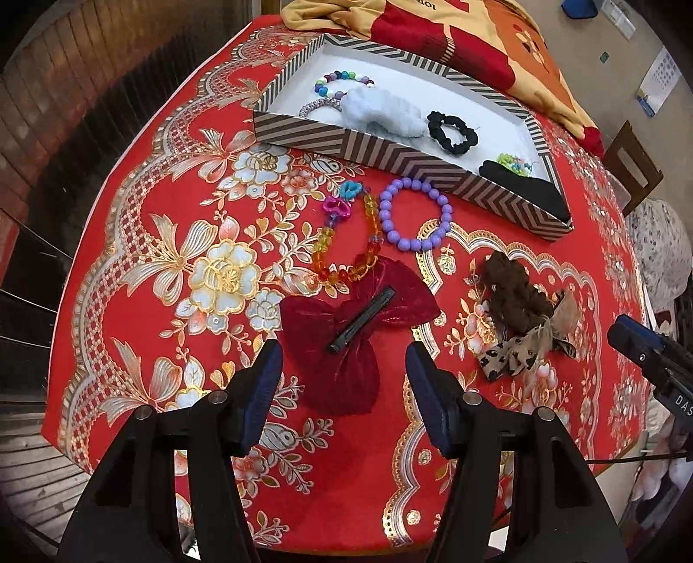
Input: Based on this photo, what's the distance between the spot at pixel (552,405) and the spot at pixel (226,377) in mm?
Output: 281mm
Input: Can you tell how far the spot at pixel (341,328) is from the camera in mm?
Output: 157mm
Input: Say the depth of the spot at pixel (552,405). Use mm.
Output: 177mm
